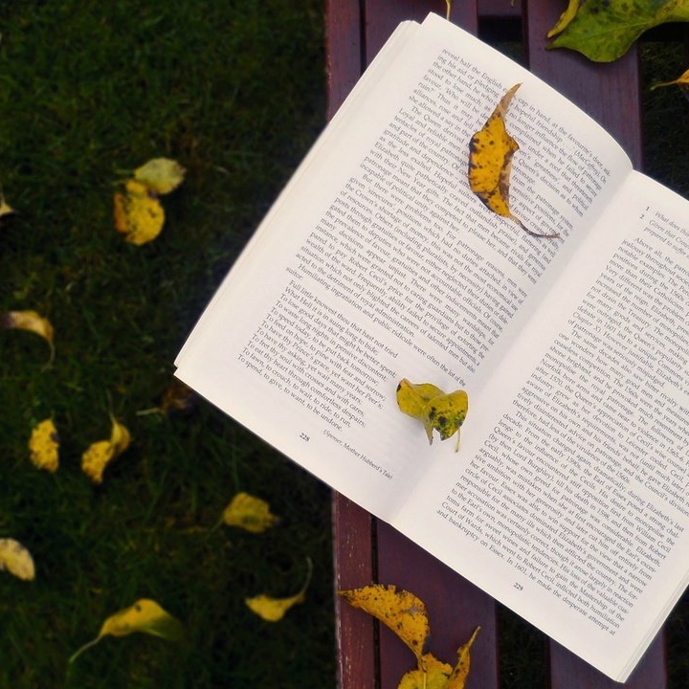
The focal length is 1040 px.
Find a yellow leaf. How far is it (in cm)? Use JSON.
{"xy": [495, 162], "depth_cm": 47.6}
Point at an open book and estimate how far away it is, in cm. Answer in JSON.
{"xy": [509, 344], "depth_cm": 48.3}
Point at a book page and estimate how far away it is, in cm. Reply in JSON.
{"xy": [617, 431], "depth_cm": 48.1}
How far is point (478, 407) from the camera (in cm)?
47.9
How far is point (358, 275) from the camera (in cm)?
48.0
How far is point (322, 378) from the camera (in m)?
0.476
